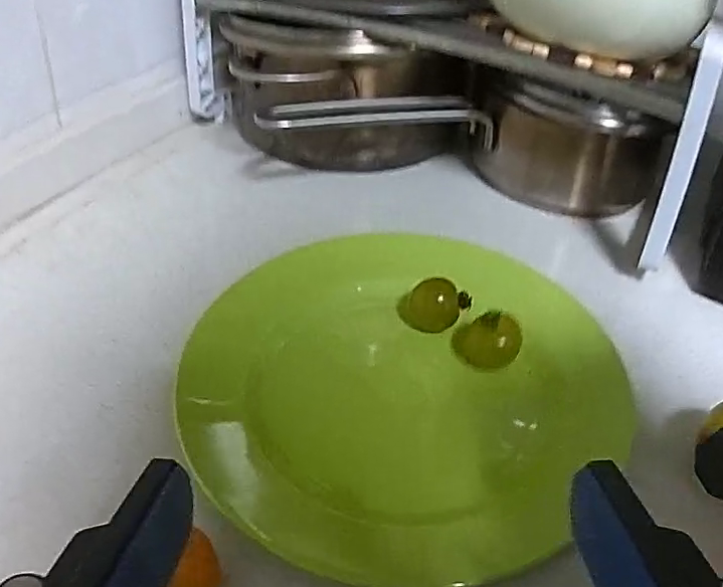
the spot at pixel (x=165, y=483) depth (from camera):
11 centimeters
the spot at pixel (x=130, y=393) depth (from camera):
30 centimeters
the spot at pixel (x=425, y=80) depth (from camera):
43 centimeters
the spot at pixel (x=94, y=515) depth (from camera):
24 centimeters
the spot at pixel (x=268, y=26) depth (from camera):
41 centimeters
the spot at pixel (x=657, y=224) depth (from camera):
34 centimeters
